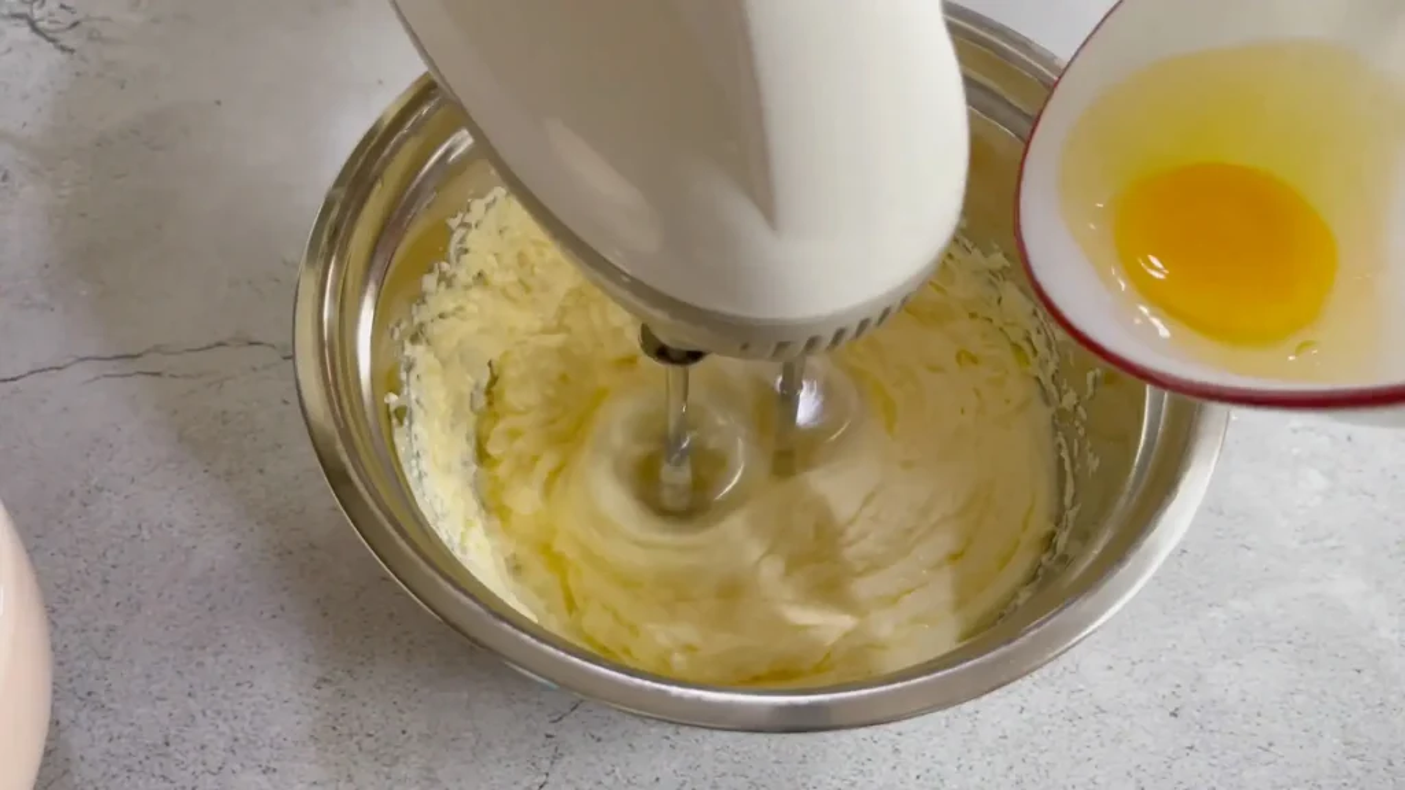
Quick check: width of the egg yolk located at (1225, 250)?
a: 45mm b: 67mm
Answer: a: 45mm
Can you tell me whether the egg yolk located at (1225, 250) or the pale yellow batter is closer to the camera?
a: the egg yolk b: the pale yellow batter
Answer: a: the egg yolk
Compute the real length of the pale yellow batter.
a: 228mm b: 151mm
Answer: b: 151mm
